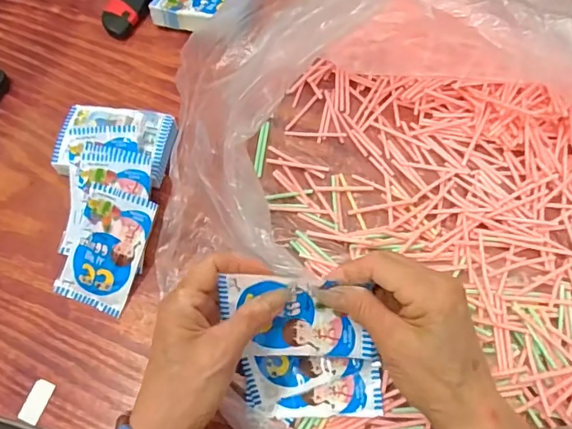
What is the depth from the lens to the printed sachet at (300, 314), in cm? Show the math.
Edge pixels: (219, 276), (377, 357)
Real span across the line of sight ≈ 12.3 cm
Span in pixels = √((377 − 219)² + (357 − 276)²) = 178 px
Focal length ≈ 490 px
Depth = focal length × real span / span in pixels = 490 × 12.3 / 178 = 33.9 cm
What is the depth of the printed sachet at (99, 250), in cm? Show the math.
Edge pixels: (120, 189), (88, 305)
Real span across the line of sight ≈ 10.6 cm
Span in pixels = √((120 − 88)² + (305 − 189)²) = 120 px
Depth = focal length × real span / span in pixels = 490 × 10.6 / 120 = 43.3 cm
